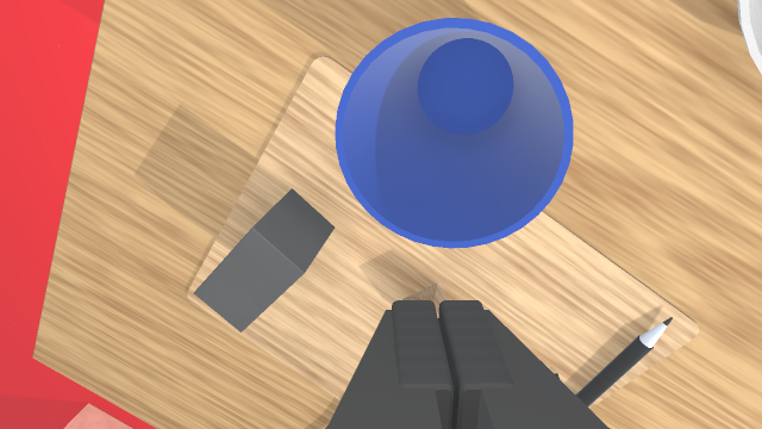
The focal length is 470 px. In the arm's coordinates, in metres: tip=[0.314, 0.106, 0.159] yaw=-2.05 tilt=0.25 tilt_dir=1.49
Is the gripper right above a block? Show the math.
Block: pixel (266, 261)
Where the gripper would land: (476, 94)
Offset right in the image ≈ -0.111 m
Offset up in the image ≈ -0.090 m
Image right, in the arm's axes = (cos(yaw), sin(yaw)) = (cos(-2.05), sin(-2.05)) = (-0.461, -0.887)
Image up, in the arm's axes = (-sin(yaw), cos(yaw)) = (0.887, -0.461)
Move = offset right * image right + offset up * image up = -0.111 * (-0.461, -0.887) + (-0.090) * (0.887, -0.461) = (-0.029, 0.140) m
Target = tip + move = (0.314, 0.106) + (-0.029, 0.140) = (0.285, 0.246) m
Length of the move = sqrt((-0.029)^2 + 0.140^2) = 0.143 m
Lined up (within 0.02 m)? 0.143 >= 0.02, so no
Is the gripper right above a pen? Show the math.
Pen: pixel (622, 364)
Where the gripper would land: (476, 94)
Offset right in the image ≈ 0.110 m
Offset up in the image ≈ -0.169 m
Image right, in the arm's axes = (cos(yaw), sin(yaw)) = (cos(-2.05), sin(-2.05)) = (-0.461, -0.887)
Image up, in the arm's axes = (-sin(yaw), cos(yaw)) = (0.887, -0.461)
Move = offset right * image right + offset up * image up = 0.110 * (-0.461, -0.887) + (-0.169) * (0.887, -0.461) = (-0.201, -0.020) m
Target = tip + move = (0.314, 0.106) + (-0.201, -0.020) = (0.113, 0.086) m
Length of the move = sqrt((-0.201)^2 + (-0.020)^2) = 0.202 m
Lined up (within 0.02 m)? 0.202 >= 0.02, so no
